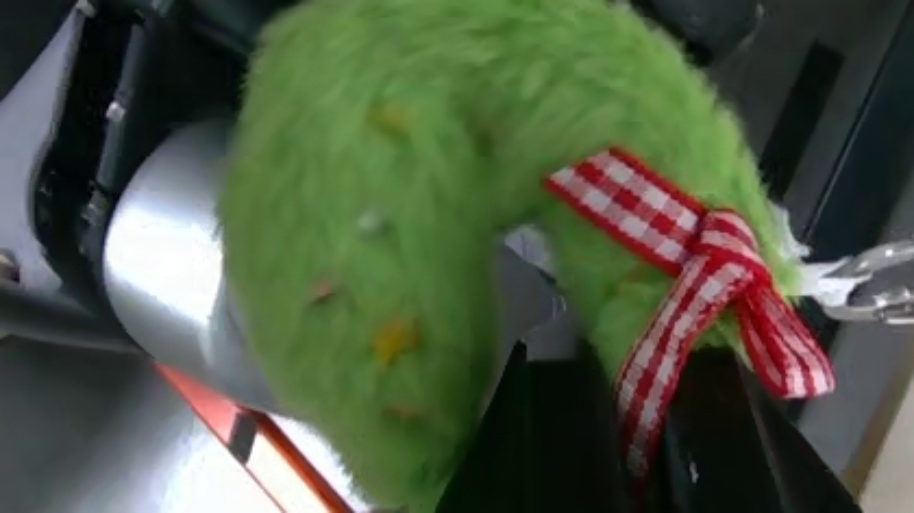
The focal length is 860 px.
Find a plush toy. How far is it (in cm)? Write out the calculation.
Location: (421, 98)
Edges: (257, 357), (678, 52)
Size in pixels = √((678 − 257)² + (357 − 52)²) = 520 px
True size ≈ 5.7 cm
Distance = focal length × true size / size in pixels = 860 × 5.7 / 520 = 9.4 cm
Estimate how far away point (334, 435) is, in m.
0.09
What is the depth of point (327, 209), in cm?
8.5
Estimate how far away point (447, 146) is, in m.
0.09
